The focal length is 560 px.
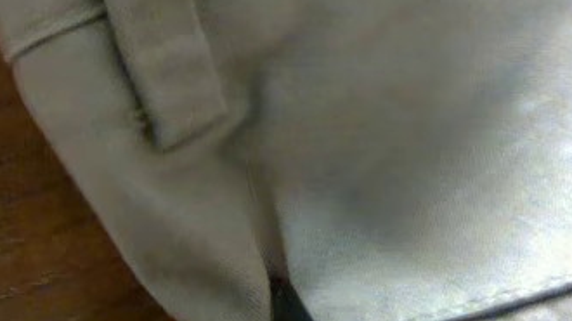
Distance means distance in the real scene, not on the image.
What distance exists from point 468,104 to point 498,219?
0.074 feet

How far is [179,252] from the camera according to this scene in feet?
0.284

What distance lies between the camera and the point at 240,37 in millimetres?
90

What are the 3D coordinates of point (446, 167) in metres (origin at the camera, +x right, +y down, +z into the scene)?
(0.029, 0.001, 0.104)

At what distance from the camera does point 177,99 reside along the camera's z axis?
3.38 inches

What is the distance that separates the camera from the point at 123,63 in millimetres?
83

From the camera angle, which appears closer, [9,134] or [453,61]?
[9,134]

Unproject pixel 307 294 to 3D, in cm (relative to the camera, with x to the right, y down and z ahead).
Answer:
(0.3, 2.2, 9.8)

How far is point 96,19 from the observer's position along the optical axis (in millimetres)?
81

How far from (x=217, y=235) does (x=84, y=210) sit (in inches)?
0.84

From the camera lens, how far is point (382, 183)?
10.0 centimetres

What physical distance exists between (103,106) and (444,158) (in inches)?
2.38

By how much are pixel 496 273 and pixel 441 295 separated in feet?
0.041

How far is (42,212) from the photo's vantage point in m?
0.084

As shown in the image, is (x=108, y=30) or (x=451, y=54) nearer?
(x=108, y=30)

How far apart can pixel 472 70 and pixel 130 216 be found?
65 mm

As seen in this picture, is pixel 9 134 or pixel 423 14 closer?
pixel 9 134

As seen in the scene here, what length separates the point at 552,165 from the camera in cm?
11.2

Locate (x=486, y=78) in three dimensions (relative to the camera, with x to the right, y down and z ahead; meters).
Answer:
(0.036, -0.015, 0.105)

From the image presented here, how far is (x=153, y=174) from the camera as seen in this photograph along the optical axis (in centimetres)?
8.6
